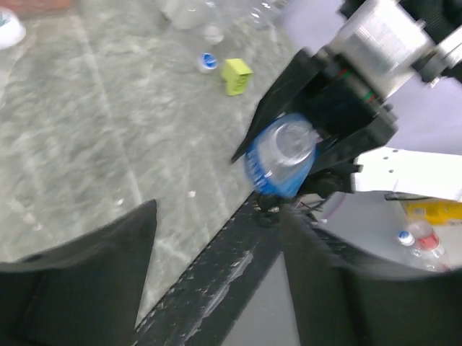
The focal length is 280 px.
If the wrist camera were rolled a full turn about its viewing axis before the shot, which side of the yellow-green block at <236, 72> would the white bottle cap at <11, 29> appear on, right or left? left
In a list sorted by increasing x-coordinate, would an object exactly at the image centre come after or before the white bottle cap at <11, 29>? after
